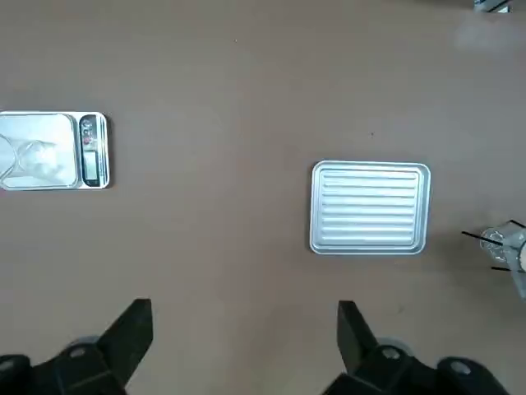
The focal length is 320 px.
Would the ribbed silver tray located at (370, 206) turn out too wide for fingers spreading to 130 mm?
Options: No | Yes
Yes

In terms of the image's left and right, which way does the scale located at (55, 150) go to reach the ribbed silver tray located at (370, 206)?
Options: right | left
right

